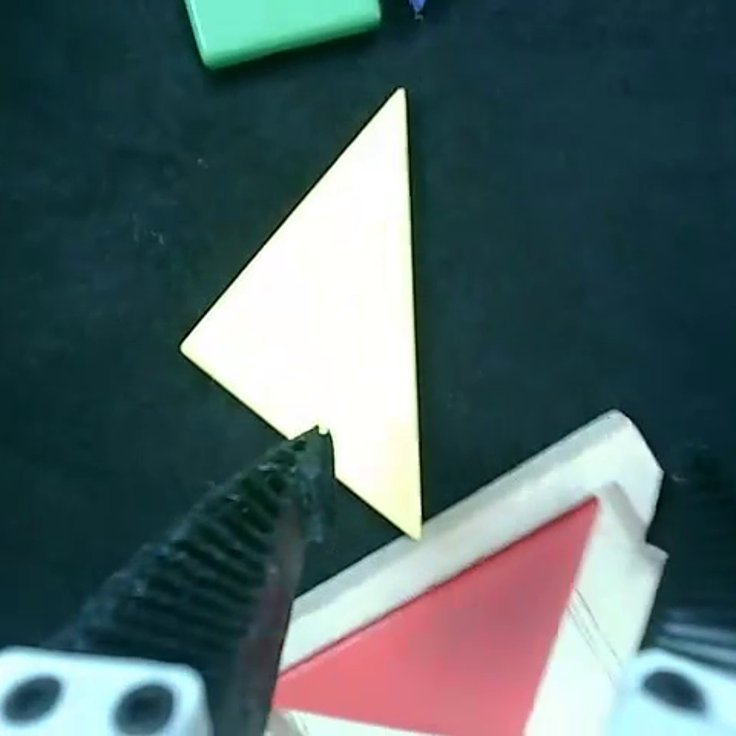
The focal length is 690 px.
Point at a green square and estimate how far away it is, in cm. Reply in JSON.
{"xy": [279, 28], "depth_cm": 13.2}
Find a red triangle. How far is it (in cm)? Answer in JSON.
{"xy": [463, 643], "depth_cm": 16.5}
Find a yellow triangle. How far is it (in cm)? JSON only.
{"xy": [331, 322], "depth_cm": 14.9}
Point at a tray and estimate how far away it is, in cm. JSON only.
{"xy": [571, 476], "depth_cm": 16.0}
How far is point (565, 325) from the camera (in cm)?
15.8
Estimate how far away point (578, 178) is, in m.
0.151
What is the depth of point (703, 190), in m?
0.153
